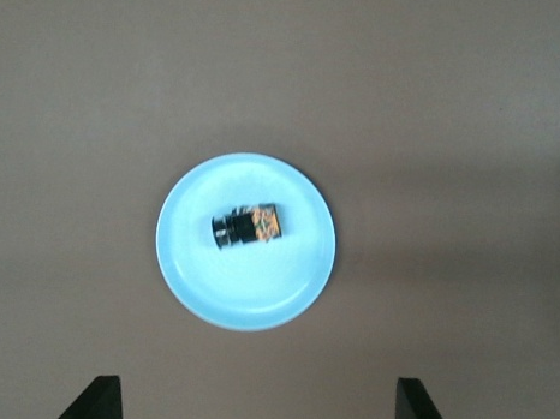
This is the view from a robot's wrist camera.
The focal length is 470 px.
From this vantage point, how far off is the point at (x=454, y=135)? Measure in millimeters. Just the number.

471

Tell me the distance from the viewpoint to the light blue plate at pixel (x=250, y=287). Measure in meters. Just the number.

0.503

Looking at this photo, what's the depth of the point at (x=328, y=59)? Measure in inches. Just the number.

18.4

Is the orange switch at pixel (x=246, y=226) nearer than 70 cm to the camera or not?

Yep

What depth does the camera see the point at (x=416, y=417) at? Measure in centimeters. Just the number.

12.3

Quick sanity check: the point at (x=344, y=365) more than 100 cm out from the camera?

Nope

